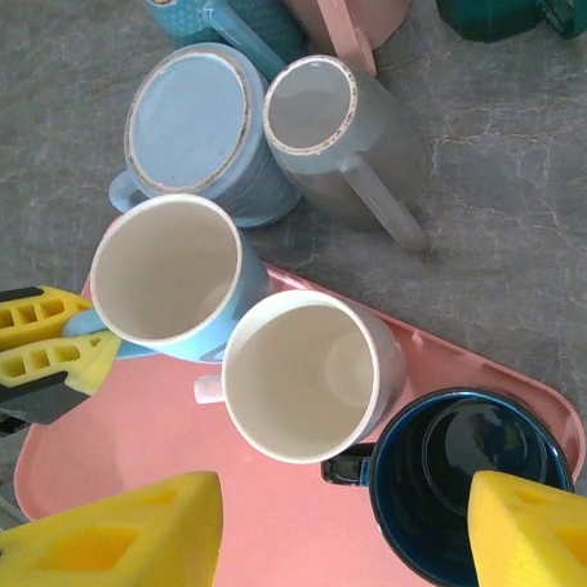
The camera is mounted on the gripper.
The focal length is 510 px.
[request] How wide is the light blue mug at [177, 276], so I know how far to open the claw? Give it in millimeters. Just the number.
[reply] 86
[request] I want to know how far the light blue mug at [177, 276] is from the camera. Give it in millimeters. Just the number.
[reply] 297
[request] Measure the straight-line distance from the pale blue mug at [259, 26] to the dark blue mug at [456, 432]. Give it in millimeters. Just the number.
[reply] 281
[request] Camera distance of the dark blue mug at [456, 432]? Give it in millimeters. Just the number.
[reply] 296
